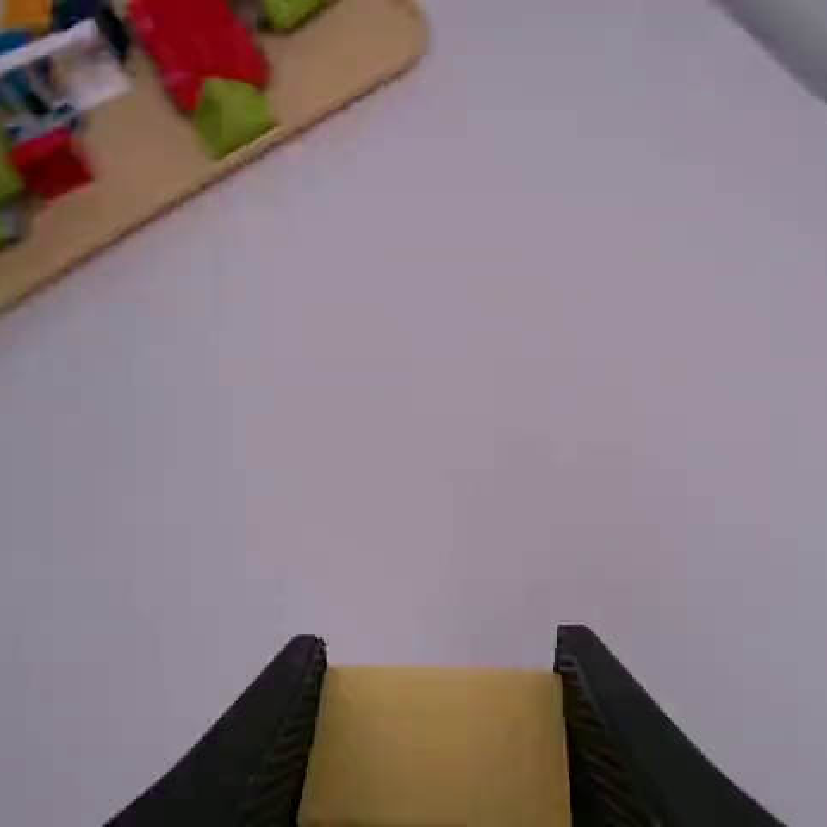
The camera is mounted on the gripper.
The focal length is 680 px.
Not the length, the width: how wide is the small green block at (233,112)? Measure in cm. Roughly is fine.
4 cm
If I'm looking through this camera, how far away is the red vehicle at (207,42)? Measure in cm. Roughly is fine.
39 cm
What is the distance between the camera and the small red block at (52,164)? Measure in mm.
377 mm
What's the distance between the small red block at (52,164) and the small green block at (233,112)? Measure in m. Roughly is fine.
0.11 m
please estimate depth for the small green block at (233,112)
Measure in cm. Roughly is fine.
37 cm
